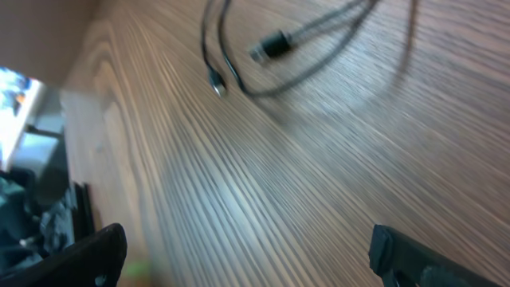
How much higher or lower than the tool line is the small plug at (217, 80), as seen by the wrist camera? A rough figure will do. Answer: About 3 cm up.
How much do the fingers need to go left or right to get in line with the small plug at (217, 80)? A rough figure will do. Answer: About 3 cm left, I think.
How much does the wrist need to advance for the fingertips to be even with the small plug at (217, 80)? A rough figure will do. Answer: That'd be 15 cm.
